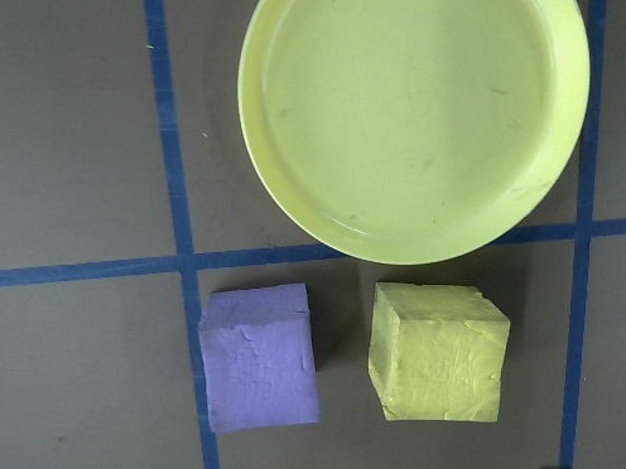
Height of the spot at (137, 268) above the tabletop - 0.0 centimetres.
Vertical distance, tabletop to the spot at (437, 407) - 5.9 centimetres.
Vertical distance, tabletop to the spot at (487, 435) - 0.0 centimetres.
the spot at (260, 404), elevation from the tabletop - 5.7 centimetres.
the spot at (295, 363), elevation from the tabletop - 5.9 centimetres.
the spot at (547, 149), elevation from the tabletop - 1.5 centimetres.
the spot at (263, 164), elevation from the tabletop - 1.7 centimetres.
